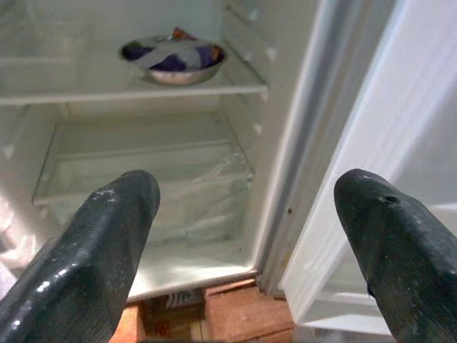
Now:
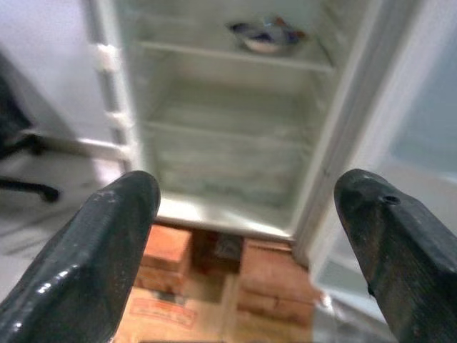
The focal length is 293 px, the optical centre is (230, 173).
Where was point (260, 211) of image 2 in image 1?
[211, 251]
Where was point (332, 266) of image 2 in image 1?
[316, 305]
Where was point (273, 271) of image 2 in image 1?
[246, 315]
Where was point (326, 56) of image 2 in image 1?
[249, 70]
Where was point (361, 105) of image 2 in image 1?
[320, 134]
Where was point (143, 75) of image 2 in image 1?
[7, 144]
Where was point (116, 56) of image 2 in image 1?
out of view
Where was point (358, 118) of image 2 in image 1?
[318, 150]
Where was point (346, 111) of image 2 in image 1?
[297, 138]
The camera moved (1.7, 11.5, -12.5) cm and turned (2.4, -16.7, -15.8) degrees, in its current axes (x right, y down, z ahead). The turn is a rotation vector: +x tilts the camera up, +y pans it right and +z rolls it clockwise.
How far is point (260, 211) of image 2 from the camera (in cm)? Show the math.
Same point in image 1: (211, 251)
Lens distortion: small
Corrected for the turn = (211, 251) rotated by (-2.4, 16.7, 15.8) degrees = (274, 269)
Disparity in y = 269 - 211 = 58 px
Pixels from centre = 269 - 173 = 96 px
Depth = (focal length · move down - pixels from centre · move ahead) / disparity = (293 · 11.5 - 96 · (-12.5)) / 58 = (3369.5 - (-1200)) / 58 = 4569.5 / 58 = 78.8 cm
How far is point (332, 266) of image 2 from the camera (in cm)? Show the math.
Same point in image 1: (316, 305)
Lens distortion: small
Corrected for the turn = (316, 305) rotated by (-2.4, 16.7, 15.8) degrees = (373, 371)
Disparity in y = 371 - 266 = 105 px
Pixels from centre = 371 - 173 = 198 px
Depth = (focal length · move down - pixels from centre · move ahead) / disparity = (293 · 11.5 - 198 · (-12.5)) / 105 = (3369.5 - (-2475)) / 105 = 5844.5 / 105 = 55.7 cm
